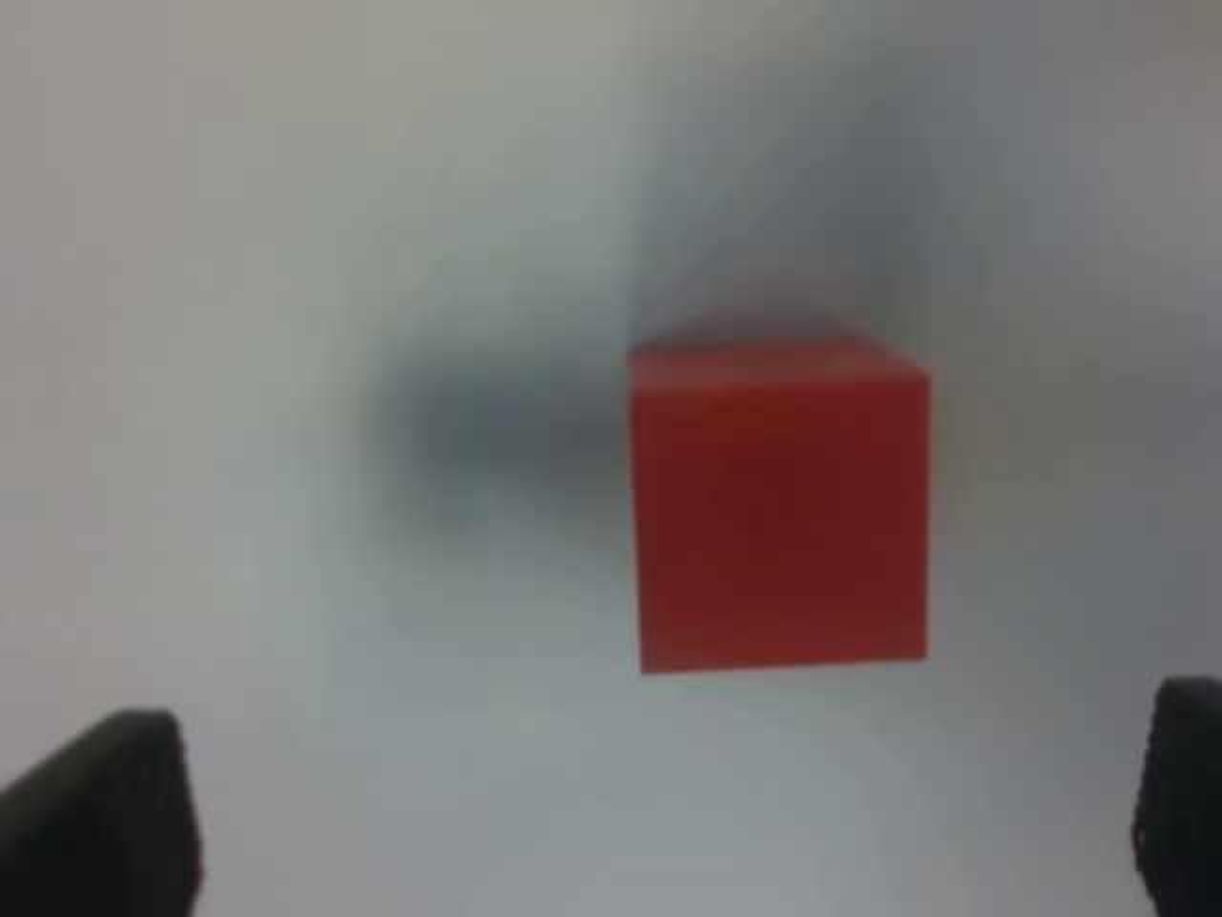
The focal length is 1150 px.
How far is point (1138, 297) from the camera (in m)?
0.20
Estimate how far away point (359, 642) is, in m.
0.21
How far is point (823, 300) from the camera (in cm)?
19.8
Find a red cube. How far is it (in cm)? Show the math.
Location: (778, 449)
Edge pixels: (637, 510), (927, 498)
Size in pixels = sqrt((927 - 637)^2 + (510 - 498)^2) = 290 px
Physical size: about 4.0 cm
Distance from the camera = focal length * physical size / size in pixels = 1150 * 4.0 / 290 = 15.9 cm
